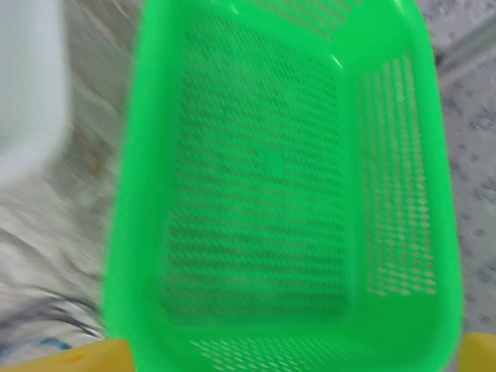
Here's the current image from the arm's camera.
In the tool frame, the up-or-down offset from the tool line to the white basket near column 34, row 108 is 0.050 m up.
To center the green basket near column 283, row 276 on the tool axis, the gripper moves 0.007 m left and 0.108 m down.
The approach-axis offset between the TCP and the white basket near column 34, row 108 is 0.088 m.
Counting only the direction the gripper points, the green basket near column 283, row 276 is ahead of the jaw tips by 0.192 m.
